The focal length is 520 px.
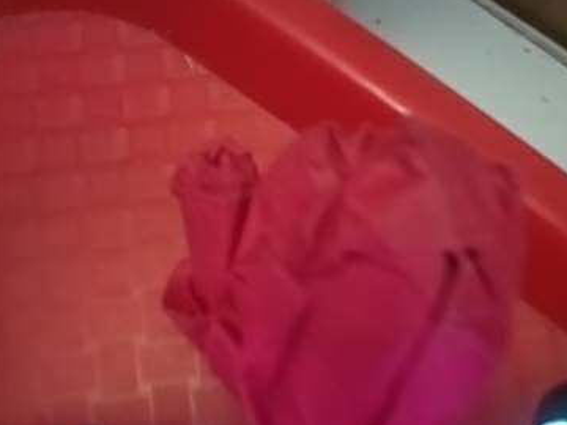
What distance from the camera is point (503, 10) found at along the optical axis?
0.121 m

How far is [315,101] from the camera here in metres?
0.096

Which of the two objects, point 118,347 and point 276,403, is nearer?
point 276,403

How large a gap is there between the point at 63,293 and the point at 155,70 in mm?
46

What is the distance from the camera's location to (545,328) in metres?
0.091

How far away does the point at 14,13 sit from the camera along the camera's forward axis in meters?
0.110

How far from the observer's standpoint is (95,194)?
0.325ft

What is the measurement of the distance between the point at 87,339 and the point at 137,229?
0.83 inches

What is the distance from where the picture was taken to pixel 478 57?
11.8 cm

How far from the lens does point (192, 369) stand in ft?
0.290

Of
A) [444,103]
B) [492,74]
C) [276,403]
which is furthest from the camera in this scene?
[492,74]

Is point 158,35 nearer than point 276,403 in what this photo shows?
No

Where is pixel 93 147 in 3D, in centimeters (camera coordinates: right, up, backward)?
(-3.5, 1.2, -10.2)

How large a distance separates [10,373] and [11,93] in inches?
2.10

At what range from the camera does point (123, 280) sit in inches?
3.68

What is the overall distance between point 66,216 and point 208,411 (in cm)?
4.3

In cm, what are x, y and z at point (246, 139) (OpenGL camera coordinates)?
(-0.7, 1.4, -10.3)

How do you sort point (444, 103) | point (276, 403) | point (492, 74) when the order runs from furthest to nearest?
1. point (492, 74)
2. point (444, 103)
3. point (276, 403)

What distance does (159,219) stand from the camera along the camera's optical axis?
0.319ft

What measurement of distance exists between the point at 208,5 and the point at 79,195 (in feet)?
0.137

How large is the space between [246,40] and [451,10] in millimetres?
53

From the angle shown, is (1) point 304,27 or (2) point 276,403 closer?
(2) point 276,403

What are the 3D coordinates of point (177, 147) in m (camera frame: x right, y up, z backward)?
(-0.020, 0.012, -0.102)
